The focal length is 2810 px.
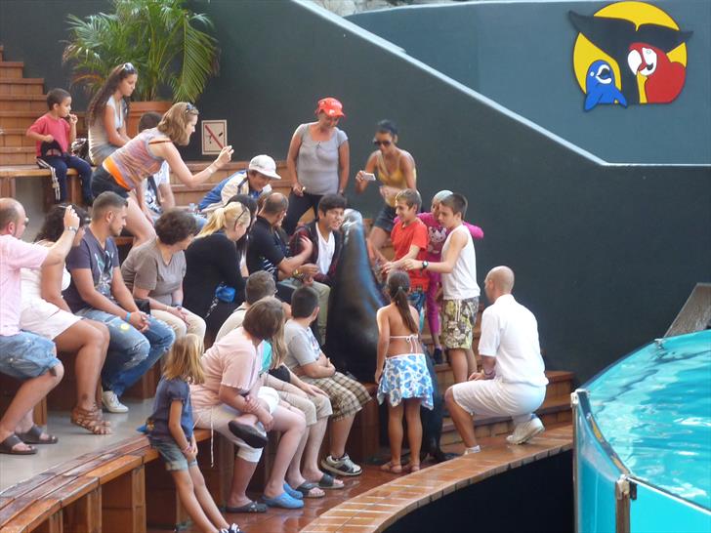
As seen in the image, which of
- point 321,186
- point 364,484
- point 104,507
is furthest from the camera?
point 321,186

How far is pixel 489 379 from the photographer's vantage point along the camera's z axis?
1837cm

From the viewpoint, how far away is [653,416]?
16.5 m

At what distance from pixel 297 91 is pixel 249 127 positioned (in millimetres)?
611

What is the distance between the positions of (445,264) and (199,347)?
5201mm

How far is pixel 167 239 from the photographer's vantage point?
16.4 metres

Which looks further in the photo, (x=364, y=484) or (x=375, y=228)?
(x=375, y=228)

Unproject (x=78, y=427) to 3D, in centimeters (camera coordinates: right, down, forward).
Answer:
(-154, 89, 1565)

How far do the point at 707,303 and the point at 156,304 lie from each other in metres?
6.10

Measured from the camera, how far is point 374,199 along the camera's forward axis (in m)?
23.7

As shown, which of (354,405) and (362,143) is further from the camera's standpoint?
(362,143)

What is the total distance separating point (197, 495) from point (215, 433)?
1365 millimetres

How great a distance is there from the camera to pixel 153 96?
2422 cm

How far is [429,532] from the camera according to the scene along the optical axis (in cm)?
1634

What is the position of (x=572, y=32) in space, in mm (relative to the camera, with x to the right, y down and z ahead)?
(2136, -2299, 27656)

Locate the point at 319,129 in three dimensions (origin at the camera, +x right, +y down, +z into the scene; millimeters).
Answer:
(-274, -1055, 21641)

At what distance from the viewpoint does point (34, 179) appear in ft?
67.3

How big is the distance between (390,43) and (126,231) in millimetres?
6902

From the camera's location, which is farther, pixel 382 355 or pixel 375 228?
pixel 375 228

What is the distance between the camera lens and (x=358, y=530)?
14320 mm

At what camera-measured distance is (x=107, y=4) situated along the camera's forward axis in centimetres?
2519

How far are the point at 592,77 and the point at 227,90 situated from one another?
4307mm

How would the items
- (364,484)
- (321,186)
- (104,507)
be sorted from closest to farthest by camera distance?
(104,507) < (364,484) < (321,186)
